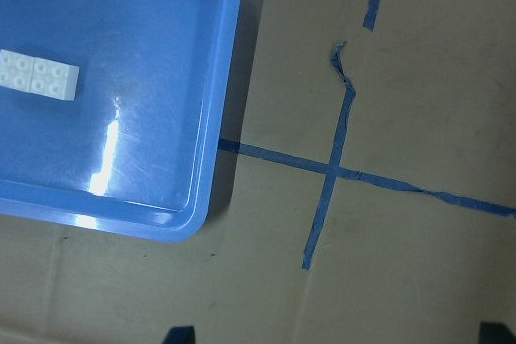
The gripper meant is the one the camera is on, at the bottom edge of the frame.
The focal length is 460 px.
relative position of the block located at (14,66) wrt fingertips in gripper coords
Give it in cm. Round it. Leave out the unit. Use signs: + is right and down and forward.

-27, -12, 27

